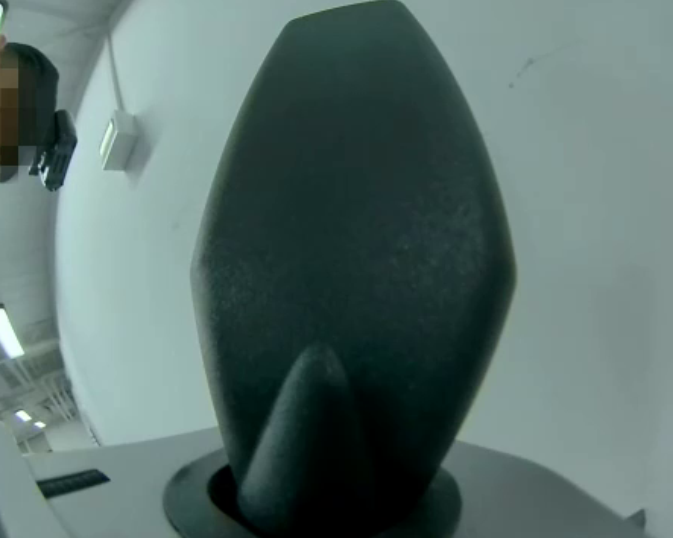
Prompt: What depth would a depth sensor at the camera report for the spot at pixel <420, 353>? Roughly is fine. Spell it out.
Response: forty millimetres

Prompt: does the spot at pixel <161, 204> sit further than 120 millimetres away from the lens
Response: yes

Prompt: How far from the camera would you say the spot at pixel <190, 329> is? Roughly is fine. Spell it out.
Response: two hundred seventy millimetres

Prompt: nearer the camera? the spot at pixel <145, 136> or the spot at pixel <131, 339>
Response: the spot at pixel <145, 136>

Prompt: Depth to the spot at pixel <134, 269>, please. Roughly is fine. Spell it out.
Response: three hundred nineteen millimetres

Prompt: More than 770 millimetres between the camera and the spot at pixel <129, 281>?
Response: no

Prompt: How far apart are the spot at pixel <131, 339> and the spot at pixel <190, 329> in real space, point to point? Roughly is fine. Spell it out.
Response: two hundred thirty-six millimetres

